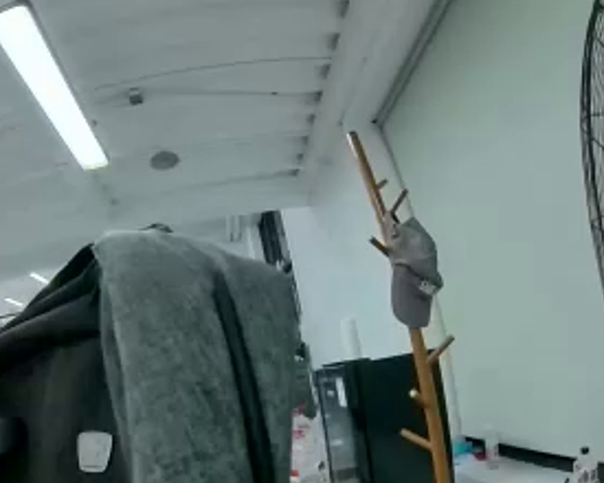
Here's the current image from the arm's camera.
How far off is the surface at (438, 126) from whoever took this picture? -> 182 cm
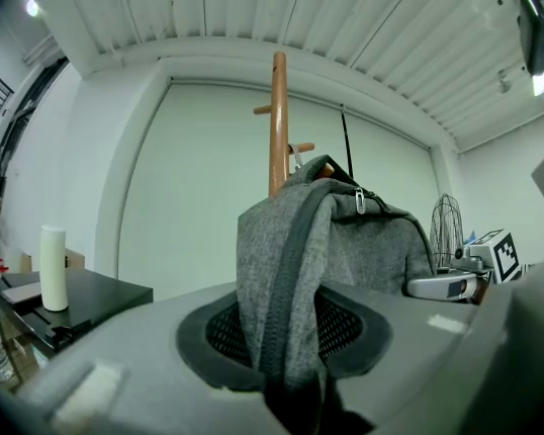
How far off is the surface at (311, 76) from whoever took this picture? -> 103 cm
